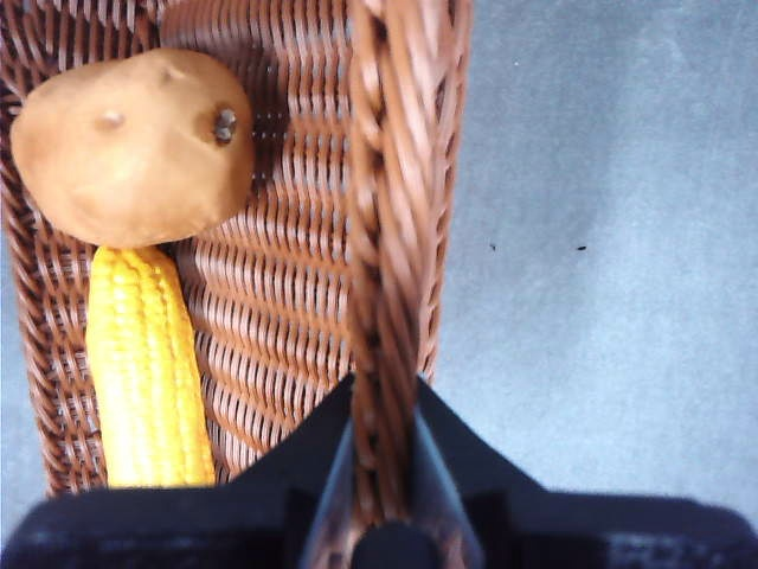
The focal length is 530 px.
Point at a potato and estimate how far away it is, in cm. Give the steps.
Position in the image: (133, 148)
Endpoints: (21, 177), (250, 125)
Span in pixels = √((250 − 21)² + (177 − 125)²) = 235 px
Physical span ≈ 7.4 cm
Depth = focal length × physical span / span in pixels = 530 × 7.4 / 235 = 16.7 cm
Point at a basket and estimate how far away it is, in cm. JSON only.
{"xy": [314, 287], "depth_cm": 18.7}
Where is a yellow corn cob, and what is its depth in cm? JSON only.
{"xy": [140, 343], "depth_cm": 21.4}
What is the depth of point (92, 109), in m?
0.163
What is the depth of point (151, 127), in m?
0.160
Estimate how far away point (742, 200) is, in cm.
32.2
